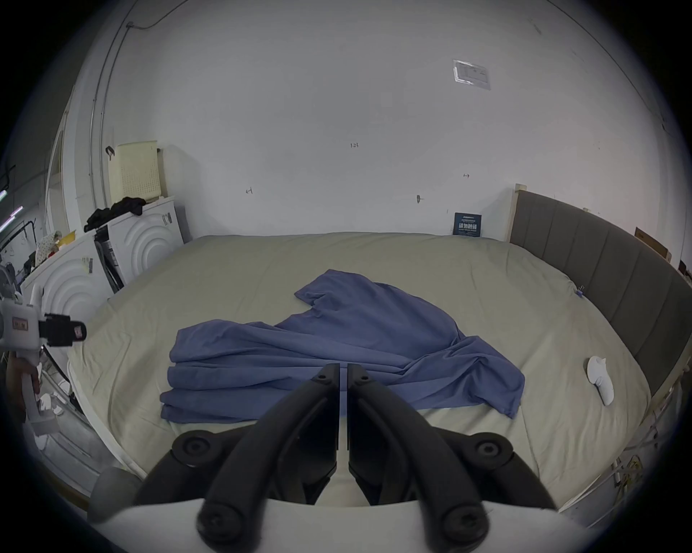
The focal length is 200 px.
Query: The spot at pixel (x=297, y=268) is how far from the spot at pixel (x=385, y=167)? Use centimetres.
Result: 70.8 centimeters
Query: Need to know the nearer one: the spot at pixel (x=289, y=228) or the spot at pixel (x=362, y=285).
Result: the spot at pixel (x=362, y=285)
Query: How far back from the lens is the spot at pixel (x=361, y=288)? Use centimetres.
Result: 53.8 centimeters
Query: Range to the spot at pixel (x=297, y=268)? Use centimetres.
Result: 69.9 centimeters
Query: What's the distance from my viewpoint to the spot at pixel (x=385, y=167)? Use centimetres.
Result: 95.7 centimeters
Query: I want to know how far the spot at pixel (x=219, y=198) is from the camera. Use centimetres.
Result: 113.8 centimeters
